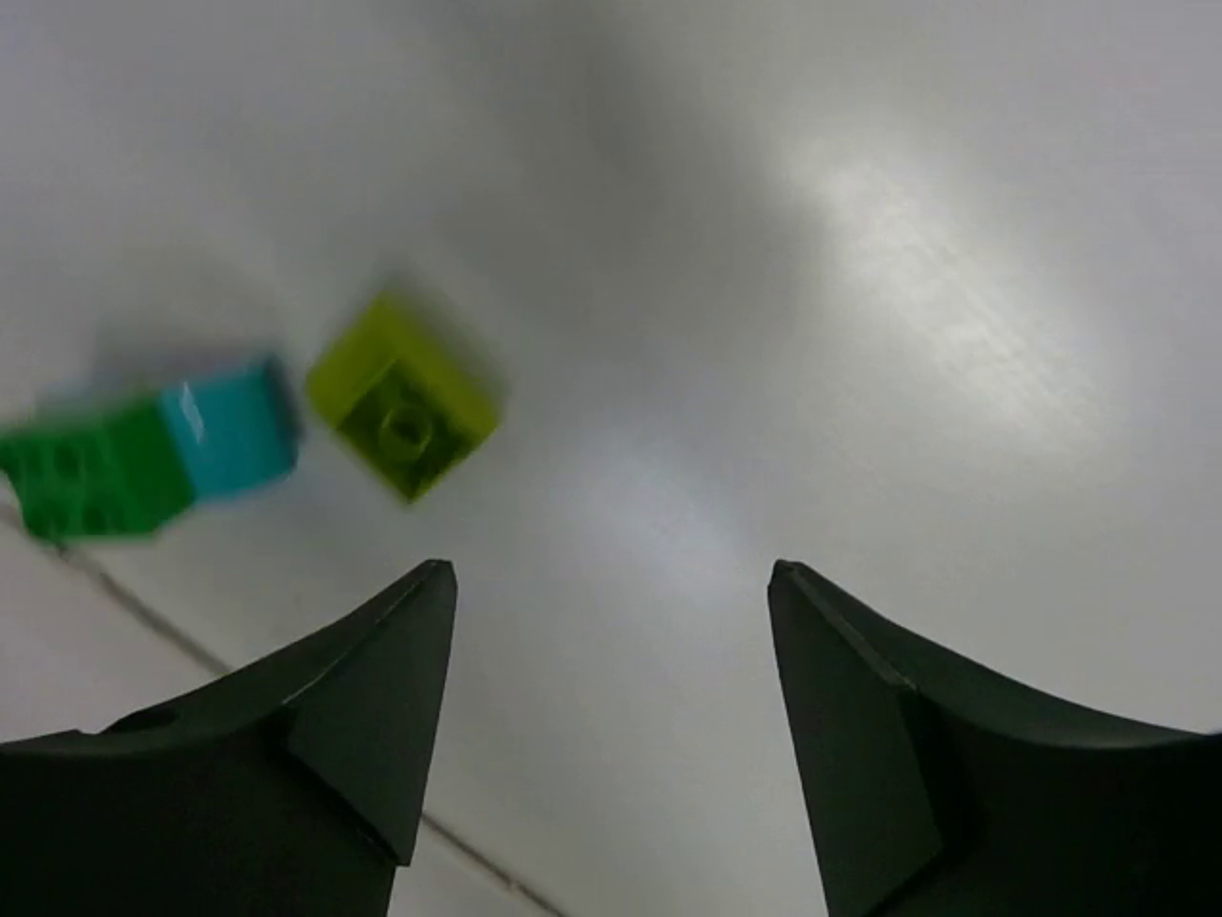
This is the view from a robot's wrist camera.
Question: width of the yellow-green brick? No need to be exact. Don't use digits.
Answer: Five centimetres.

Question: How far back from the lens is the yellow-green brick? No need to be exact. Don't use digits.
Answer: Twenty centimetres.

